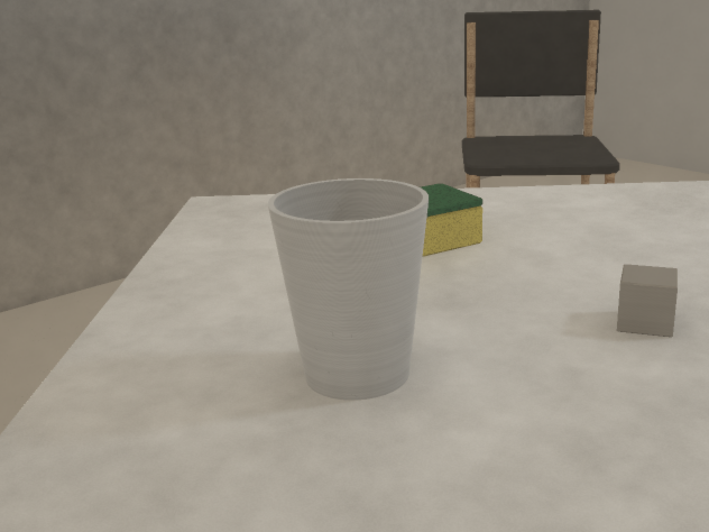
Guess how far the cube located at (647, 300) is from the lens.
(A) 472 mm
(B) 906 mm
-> (A)
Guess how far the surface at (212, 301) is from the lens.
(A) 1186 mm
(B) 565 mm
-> (B)
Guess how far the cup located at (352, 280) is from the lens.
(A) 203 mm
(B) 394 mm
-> (B)
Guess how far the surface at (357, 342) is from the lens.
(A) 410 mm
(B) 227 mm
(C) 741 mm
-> (A)
